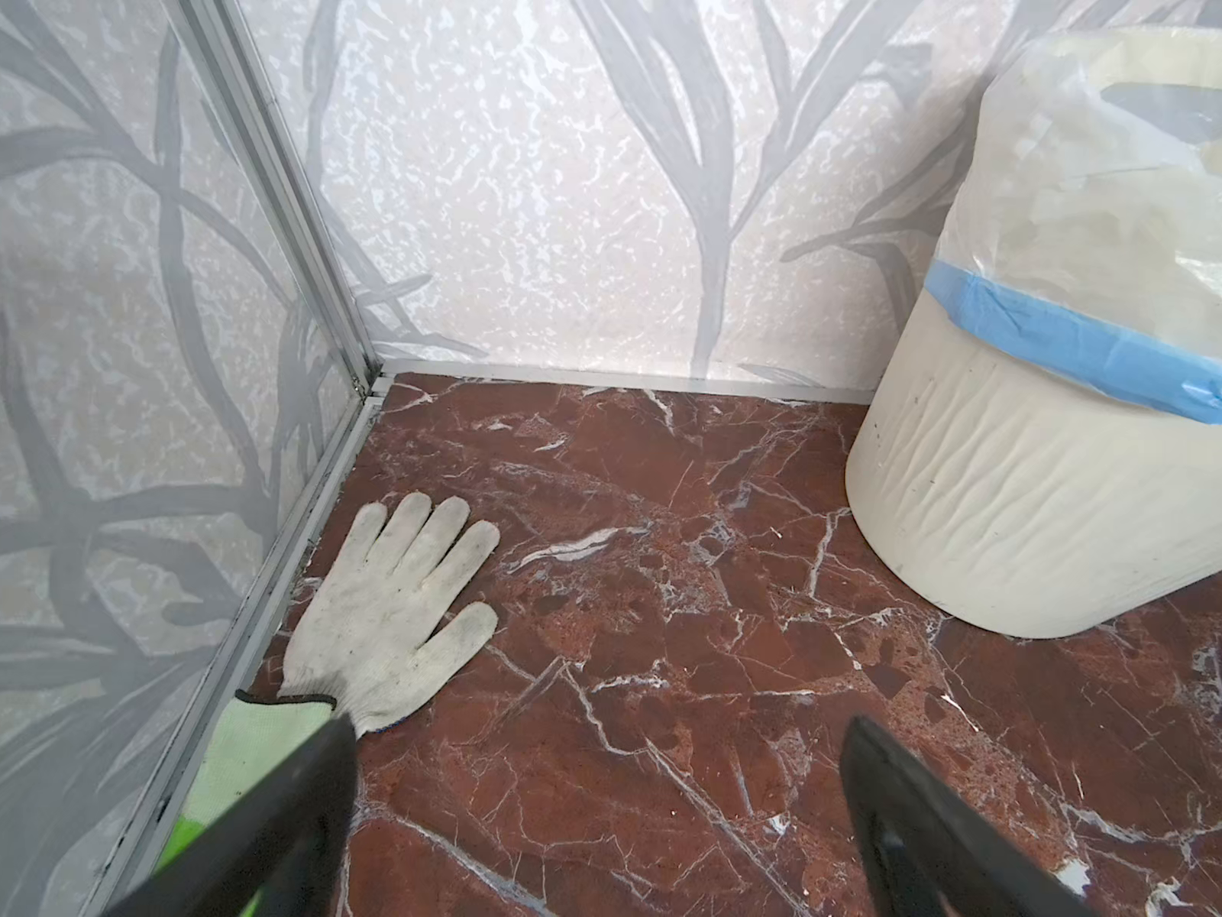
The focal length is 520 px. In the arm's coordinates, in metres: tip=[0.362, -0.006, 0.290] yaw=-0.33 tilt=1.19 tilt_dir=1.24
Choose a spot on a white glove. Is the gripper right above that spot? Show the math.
White glove: at (363, 654)
Spot straight below the gripper: (590, 887)
Gap right in the picture ≈ -0.165 m
Gap up in the picture ≈ 0.125 m
Picture right, in the arm's axes = (cos(yaw), sin(yaw)) = (cos(-0.33), sin(-0.33)) = (0.946, -0.324)
Picture up, in the arm's axes = (-sin(yaw), cos(yaw)) = (0.324, 0.946)
Move = gap right × picture right + gap up × picture up = -0.165 × (0.946, -0.324) + 0.125 × (0.324, 0.946) = (-0.116, 0.172) m
Target = tip + move = (0.362, -0.006) + (-0.116, 0.172) = (0.246, 0.166) m
Length of the move = √((-0.116)² + 0.172²) = 0.207 m
Lined up (within 0.02 m)? 0.207 ≥ 0.02, so no
